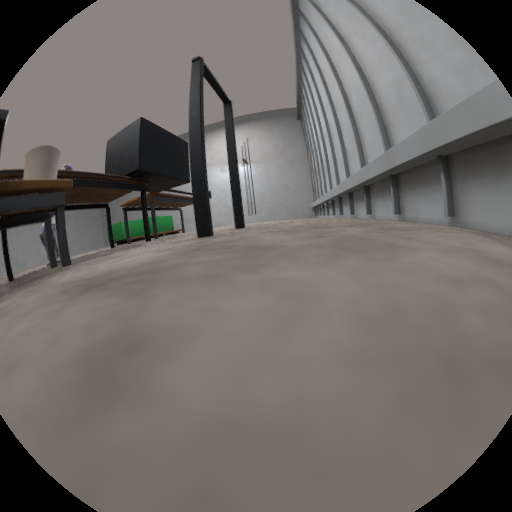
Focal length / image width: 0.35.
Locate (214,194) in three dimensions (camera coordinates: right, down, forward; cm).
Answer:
(-164.4, -243.6, 677.9)

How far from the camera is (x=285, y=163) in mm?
6003

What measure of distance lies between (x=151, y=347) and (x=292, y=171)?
269.76 inches

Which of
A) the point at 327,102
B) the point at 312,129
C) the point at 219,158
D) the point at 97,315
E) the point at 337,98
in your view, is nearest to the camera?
the point at 97,315

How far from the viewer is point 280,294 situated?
5.81 inches

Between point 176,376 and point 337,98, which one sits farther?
point 337,98

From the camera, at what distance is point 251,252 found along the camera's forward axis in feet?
1.197

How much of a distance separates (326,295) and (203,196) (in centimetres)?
107.4

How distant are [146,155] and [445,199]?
8.800 ft

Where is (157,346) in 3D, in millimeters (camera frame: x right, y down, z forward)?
(-57, 53, 86)

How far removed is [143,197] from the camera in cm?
201.4

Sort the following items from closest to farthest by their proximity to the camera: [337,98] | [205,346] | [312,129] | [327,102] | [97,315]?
1. [205,346]
2. [97,315]
3. [337,98]
4. [327,102]
5. [312,129]

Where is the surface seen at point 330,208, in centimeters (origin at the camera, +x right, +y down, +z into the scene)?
(159.2, -101.5, 356.4)

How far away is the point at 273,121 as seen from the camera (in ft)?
18.653

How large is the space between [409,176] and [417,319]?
130.1cm

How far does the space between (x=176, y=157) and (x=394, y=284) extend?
2.948m

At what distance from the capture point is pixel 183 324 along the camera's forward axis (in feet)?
0.365

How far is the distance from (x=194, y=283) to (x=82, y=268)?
24.95 inches

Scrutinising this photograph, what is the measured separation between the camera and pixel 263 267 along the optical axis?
0.240 metres

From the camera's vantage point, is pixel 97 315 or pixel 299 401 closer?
pixel 299 401

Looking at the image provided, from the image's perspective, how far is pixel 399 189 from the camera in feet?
3.189

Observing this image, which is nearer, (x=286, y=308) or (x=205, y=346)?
(x=205, y=346)

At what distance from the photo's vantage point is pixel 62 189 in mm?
571
